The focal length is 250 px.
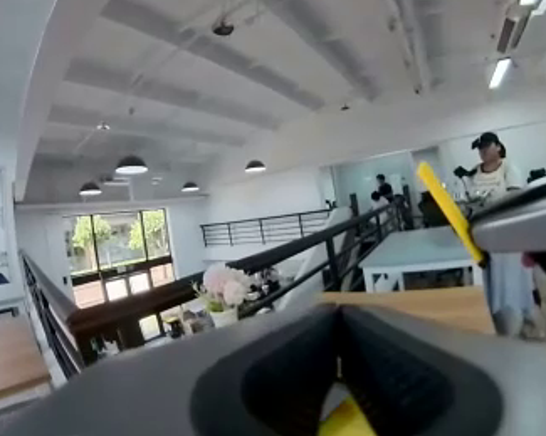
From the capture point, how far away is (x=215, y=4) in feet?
8.140

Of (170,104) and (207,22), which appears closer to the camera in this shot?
(207,22)

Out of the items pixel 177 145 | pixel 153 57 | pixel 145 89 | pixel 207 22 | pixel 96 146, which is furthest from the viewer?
pixel 177 145

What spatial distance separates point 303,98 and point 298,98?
7.08 inches

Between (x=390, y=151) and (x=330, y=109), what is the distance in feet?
6.239

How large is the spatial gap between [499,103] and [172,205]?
8957 millimetres

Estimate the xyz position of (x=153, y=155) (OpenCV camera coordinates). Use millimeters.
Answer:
(-3253, -1600, 6616)

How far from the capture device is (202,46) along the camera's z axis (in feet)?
10.712

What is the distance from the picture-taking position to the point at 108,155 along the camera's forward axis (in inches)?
234.61

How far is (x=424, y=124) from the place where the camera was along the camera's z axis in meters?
4.727

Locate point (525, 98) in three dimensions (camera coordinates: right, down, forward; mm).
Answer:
(5293, -2443, 3324)

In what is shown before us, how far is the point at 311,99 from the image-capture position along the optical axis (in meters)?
5.607

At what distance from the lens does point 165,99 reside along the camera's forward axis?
438.2 centimetres

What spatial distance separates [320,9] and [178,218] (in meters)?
6.763

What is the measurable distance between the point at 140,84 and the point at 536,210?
16.808 ft

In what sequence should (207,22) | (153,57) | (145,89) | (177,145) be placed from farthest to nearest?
(177,145) > (145,89) > (153,57) > (207,22)

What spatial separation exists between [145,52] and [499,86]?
6.890 meters

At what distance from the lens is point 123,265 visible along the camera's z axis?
7088 mm

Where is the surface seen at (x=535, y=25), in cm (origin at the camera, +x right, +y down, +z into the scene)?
(325.9, -240.7, 154.7)

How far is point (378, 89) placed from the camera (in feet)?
16.650

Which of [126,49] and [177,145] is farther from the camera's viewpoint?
[177,145]

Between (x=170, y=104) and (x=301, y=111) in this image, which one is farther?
(x=301, y=111)

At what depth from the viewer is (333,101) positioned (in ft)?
18.959
